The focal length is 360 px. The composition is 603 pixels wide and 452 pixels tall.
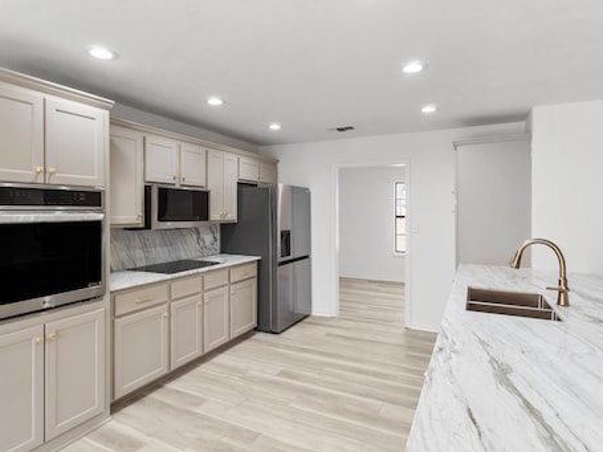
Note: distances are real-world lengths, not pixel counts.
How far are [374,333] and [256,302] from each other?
4.85 ft

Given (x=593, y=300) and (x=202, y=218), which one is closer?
(x=593, y=300)

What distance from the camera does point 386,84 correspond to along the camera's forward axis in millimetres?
2750

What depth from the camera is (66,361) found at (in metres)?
2.18

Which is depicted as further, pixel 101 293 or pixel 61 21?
pixel 101 293

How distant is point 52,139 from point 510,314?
2664mm

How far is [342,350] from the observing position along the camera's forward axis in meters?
3.84

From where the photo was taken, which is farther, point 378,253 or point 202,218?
point 378,253

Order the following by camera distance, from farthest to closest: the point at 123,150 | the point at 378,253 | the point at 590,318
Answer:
the point at 378,253
the point at 123,150
the point at 590,318

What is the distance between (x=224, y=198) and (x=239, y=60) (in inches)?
77.9

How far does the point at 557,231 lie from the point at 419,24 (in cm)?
254

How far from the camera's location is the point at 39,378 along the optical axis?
2.03 meters

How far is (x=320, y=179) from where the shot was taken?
5046 mm

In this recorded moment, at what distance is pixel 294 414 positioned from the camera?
261 centimetres

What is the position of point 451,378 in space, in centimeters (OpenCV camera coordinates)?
(42, 43, 104)

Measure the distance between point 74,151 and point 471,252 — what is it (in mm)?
3547

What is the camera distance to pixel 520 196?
3.56 m

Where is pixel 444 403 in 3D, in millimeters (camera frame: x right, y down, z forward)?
(351, 436, 902)

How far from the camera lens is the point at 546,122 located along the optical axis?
11.0 ft

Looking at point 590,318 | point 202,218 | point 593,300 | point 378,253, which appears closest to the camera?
point 590,318

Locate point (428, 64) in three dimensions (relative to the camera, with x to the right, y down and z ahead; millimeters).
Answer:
(835, -1064, 2378)

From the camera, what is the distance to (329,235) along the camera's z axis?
16.4 feet

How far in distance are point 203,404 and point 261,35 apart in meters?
2.56
